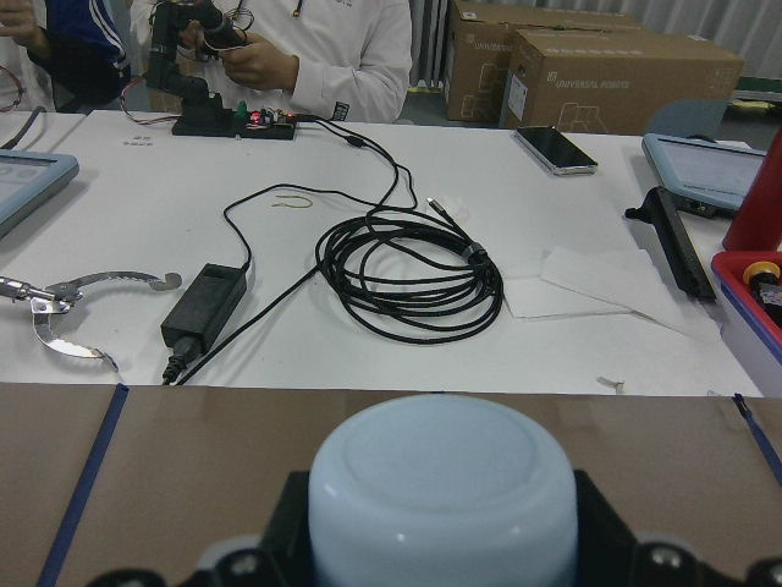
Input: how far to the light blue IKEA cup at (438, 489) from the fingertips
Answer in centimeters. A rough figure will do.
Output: 5 centimeters
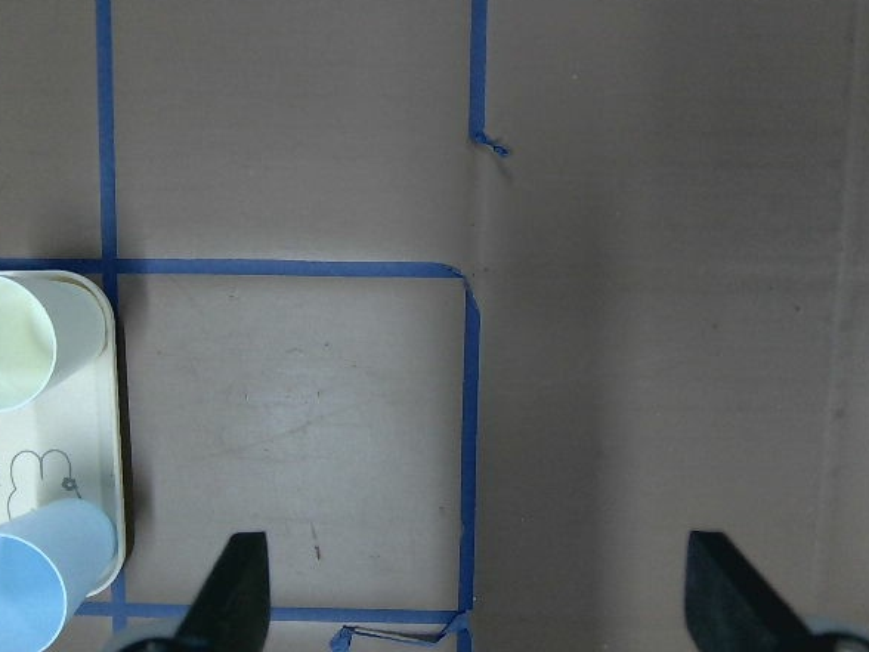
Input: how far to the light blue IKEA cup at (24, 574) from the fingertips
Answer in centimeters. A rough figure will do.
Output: 41 centimeters
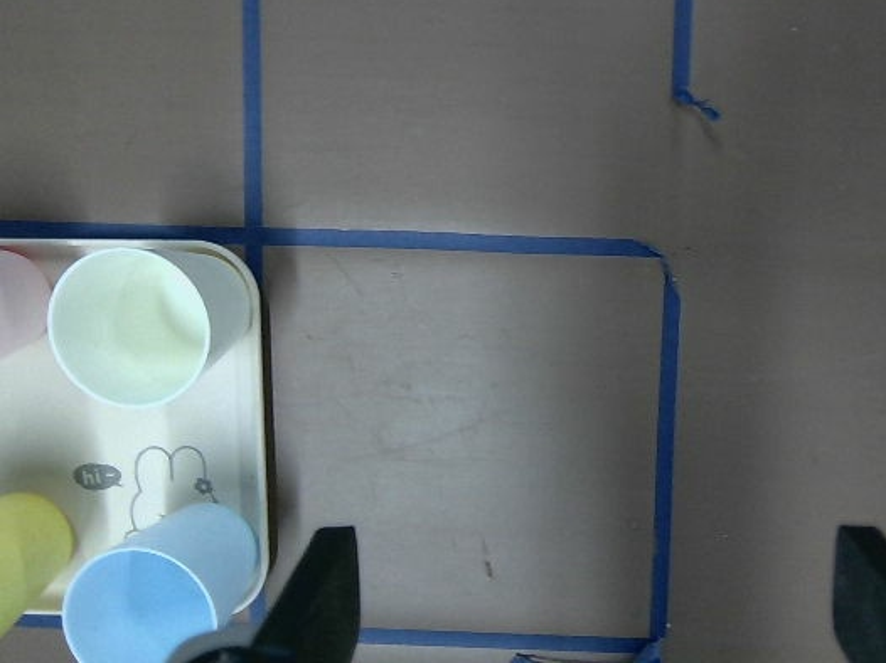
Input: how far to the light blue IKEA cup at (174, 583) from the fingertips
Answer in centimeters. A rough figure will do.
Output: 39 centimeters
